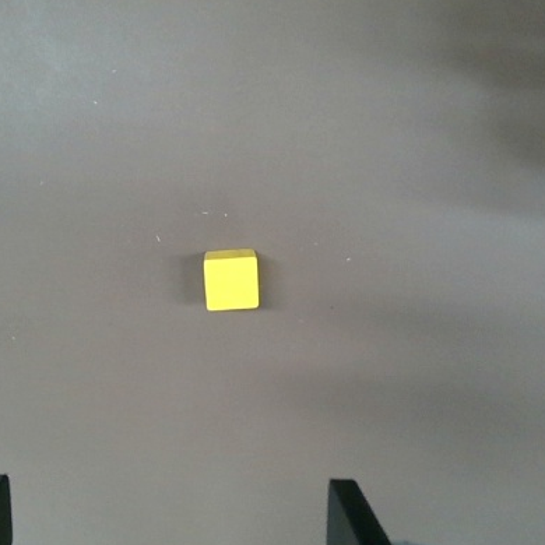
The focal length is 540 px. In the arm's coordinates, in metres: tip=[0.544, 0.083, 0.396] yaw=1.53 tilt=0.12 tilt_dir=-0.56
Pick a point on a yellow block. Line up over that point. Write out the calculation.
Yellow block: pixel (229, 271)
Going straight down, the gripper lands at: (216, 278)
Offset right in the picture ≈ 0.012 m
Offset up in the picture ≈ 0.005 m
Picture right, in the arm's axes = (cos(yaw), sin(yaw)) = (cos(1.53), sin(1.53)) = (0.041, 0.999)
Picture up, in the arm's axes = (-sin(yaw), cos(yaw)) = (-0.999, 0.041)
Move = offset right · picture right + offset up · picture up = 0.012 · (0.041, 0.999) + 0.005 · (-0.999, 0.041) = (-0.005, 0.012) m
New position = tip + move = (0.544, 0.083) + (-0.005, 0.012) = (0.539, 0.095) m
Distance to move = √((-0.005)² + 0.012²) = 0.013 m
Lined up before the move (within 0.02 m)? 0.013 < 0.02, so yes
